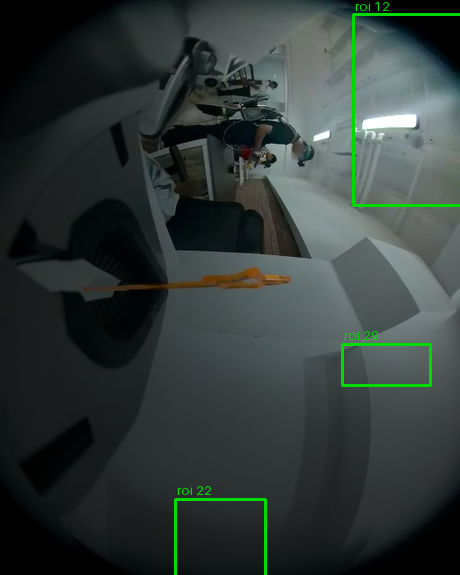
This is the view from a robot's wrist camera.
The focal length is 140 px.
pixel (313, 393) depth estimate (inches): 14.3
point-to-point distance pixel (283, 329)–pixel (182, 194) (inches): 91.3
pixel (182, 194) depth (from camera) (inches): 71.0
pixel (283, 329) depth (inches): 14.5
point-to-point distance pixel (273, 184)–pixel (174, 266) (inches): 116.8
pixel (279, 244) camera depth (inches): 39.4
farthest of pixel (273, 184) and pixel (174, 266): pixel (273, 184)
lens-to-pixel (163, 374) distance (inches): 16.9
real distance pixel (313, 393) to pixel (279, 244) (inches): 37.7
